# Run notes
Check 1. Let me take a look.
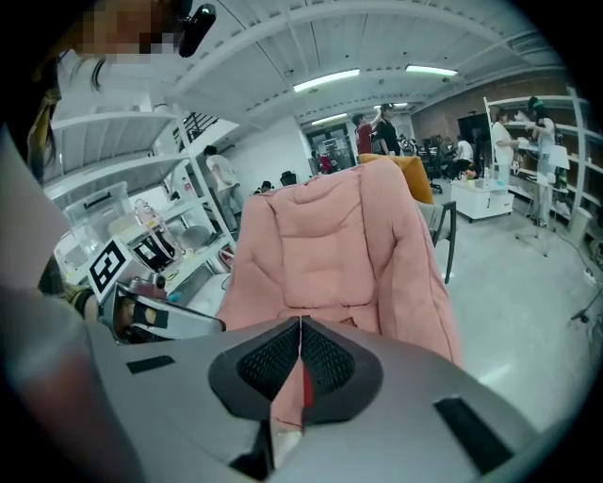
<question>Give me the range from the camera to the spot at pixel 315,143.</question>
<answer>Approx. 163.7 in</answer>
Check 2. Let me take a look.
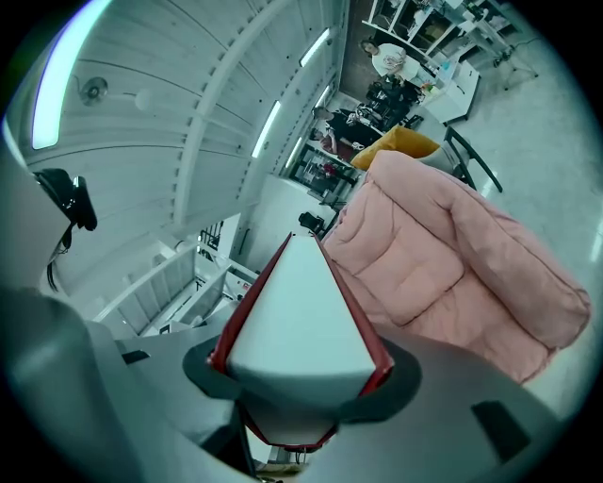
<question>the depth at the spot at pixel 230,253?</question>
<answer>Approx. 182.0 in</answer>
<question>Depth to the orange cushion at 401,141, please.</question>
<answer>Approx. 17.4 in</answer>
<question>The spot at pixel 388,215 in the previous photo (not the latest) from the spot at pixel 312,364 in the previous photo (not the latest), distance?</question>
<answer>Approx. 16.3 in</answer>
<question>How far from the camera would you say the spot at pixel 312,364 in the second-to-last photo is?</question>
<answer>Approx. 3.3 in</answer>
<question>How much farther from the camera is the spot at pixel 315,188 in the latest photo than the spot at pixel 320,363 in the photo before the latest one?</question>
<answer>186.0 in</answer>
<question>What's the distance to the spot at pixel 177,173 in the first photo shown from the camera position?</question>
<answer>Approx. 40.2 in</answer>
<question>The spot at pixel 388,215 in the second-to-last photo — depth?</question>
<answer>Approx. 14.7 in</answer>
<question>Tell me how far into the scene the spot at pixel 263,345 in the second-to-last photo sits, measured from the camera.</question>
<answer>Approx. 2.7 in</answer>
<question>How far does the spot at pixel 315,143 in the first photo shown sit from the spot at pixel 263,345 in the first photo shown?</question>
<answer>Approx. 211.3 in</answer>
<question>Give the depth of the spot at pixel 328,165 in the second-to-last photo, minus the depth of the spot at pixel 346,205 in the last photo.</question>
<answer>141.4 in</answer>
